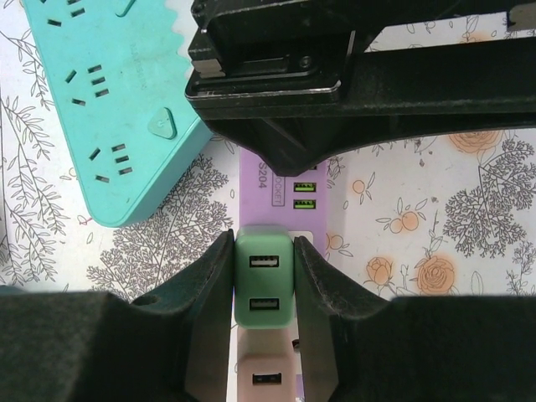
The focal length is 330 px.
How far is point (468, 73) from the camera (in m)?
0.079
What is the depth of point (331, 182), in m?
0.214
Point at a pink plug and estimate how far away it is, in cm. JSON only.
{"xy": [266, 376], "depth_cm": 14.3}
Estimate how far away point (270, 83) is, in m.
0.092
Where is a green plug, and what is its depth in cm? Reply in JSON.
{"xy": [265, 286], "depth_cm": 13.5}
